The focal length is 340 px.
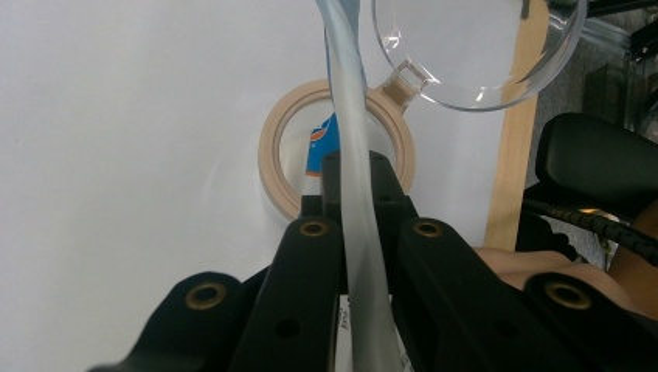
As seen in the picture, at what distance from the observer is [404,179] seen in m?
0.172

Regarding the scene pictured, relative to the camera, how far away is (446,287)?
0.200 feet

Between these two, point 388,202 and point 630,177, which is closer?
point 388,202

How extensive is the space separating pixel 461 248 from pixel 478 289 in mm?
13

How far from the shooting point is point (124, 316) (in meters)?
0.219

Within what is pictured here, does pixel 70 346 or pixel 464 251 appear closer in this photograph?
pixel 464 251

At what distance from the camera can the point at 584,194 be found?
13.58 inches

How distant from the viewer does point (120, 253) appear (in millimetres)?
225

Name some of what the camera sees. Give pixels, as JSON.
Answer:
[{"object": "clear lid", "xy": [474, 53]}, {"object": "thin clear strip", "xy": [357, 233]}]

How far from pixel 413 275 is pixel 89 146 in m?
0.250

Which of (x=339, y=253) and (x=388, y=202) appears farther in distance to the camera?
(x=388, y=202)

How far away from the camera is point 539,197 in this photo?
0.402 meters

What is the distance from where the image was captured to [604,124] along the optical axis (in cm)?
35.8

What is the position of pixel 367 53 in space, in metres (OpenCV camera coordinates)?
(0.033, -0.114, 0.288)

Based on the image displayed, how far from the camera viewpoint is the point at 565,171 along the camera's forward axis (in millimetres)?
346

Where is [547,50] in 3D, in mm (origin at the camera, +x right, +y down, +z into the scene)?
(81, -50, 123)

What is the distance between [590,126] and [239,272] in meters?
0.383

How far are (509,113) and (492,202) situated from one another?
3.48 inches
